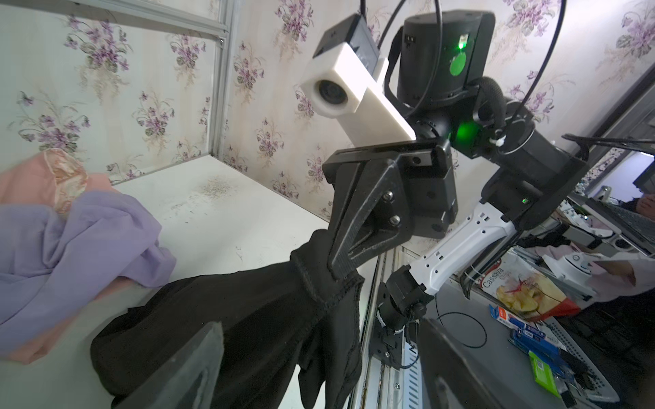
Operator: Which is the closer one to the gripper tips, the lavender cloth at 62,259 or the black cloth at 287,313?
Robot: It's the black cloth that's closer.
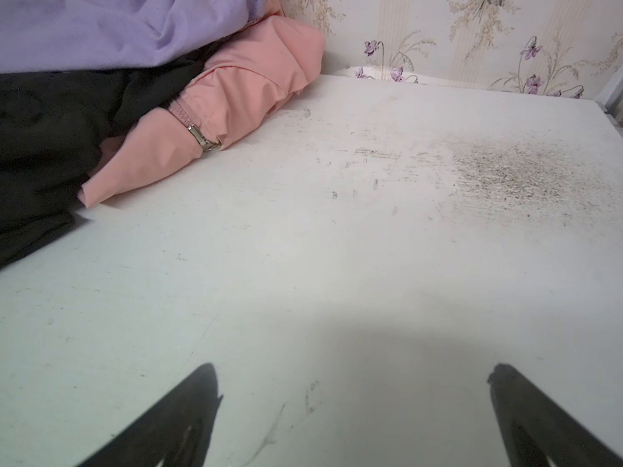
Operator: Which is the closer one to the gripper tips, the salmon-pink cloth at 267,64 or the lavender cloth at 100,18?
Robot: It's the salmon-pink cloth that's closer.
